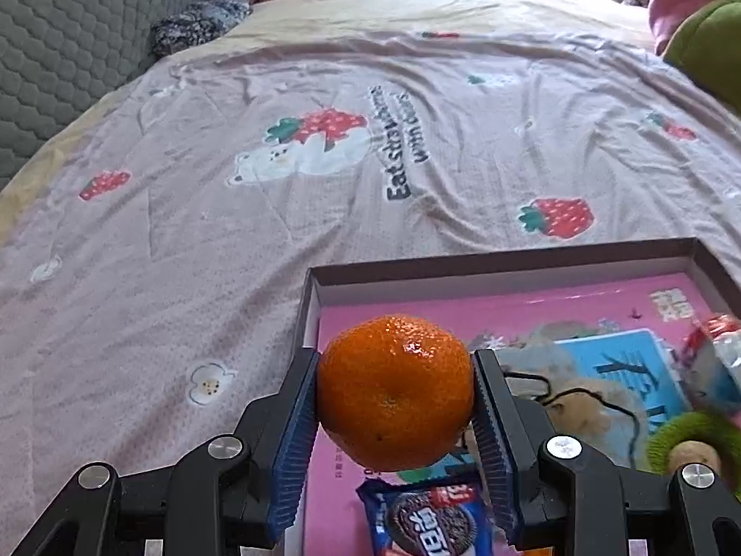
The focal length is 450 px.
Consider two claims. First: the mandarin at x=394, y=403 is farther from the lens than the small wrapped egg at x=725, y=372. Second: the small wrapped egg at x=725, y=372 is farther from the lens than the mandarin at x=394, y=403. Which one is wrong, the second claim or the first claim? the first claim
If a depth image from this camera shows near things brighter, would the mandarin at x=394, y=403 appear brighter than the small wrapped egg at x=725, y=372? yes
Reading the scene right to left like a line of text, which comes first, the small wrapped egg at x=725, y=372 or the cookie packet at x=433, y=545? the small wrapped egg
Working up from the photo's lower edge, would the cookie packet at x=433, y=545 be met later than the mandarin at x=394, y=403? no
